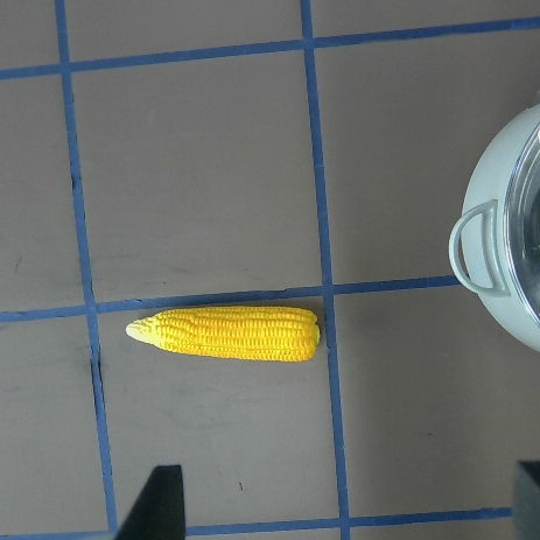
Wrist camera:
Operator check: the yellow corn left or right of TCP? To center on the yellow corn, the arm must translate left.
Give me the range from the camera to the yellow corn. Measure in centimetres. The yellow corn appears at a camera distance of 49 centimeters.
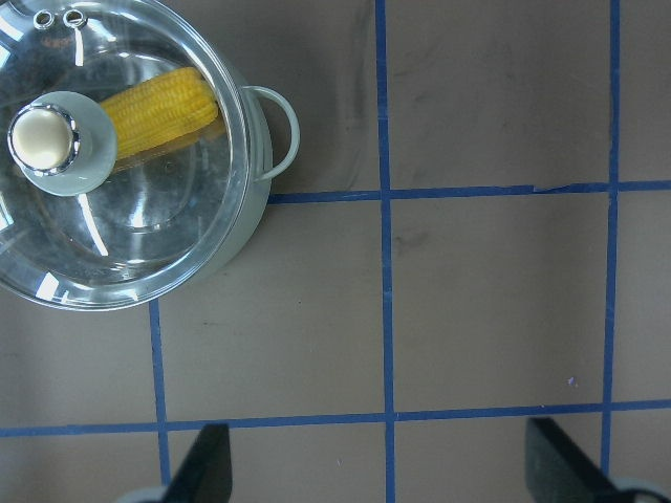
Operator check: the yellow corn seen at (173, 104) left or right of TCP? To center on the yellow corn seen at (173, 104), the arm must translate left.
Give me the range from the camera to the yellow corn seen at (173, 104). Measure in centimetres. The yellow corn seen at (173, 104) appears at a camera distance of 39 centimeters.
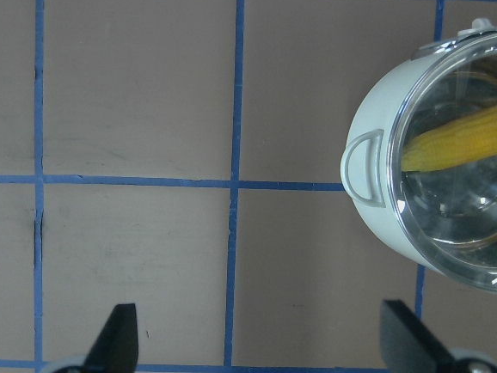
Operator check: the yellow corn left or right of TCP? To center on the yellow corn, the arm must translate right.
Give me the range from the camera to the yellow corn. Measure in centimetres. The yellow corn appears at a camera distance of 40 centimeters.
